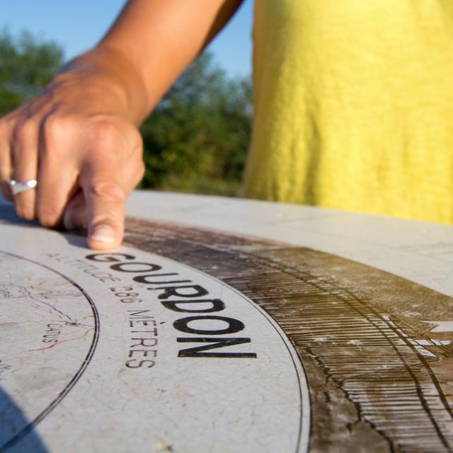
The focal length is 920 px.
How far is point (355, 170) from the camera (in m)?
0.738
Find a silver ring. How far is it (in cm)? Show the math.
Pixel: (21, 185)
Opposite edges: (9, 187), (37, 184)
Span in the image = √((37 - 9)² + (187 - 184)²) = 28 px
True span ≈ 1.8 cm
Distance from the camera = focal length · true span / span in the image = 920 · 1.8 / 28 = 59.1 cm
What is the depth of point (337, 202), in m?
0.744
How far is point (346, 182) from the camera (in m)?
0.740
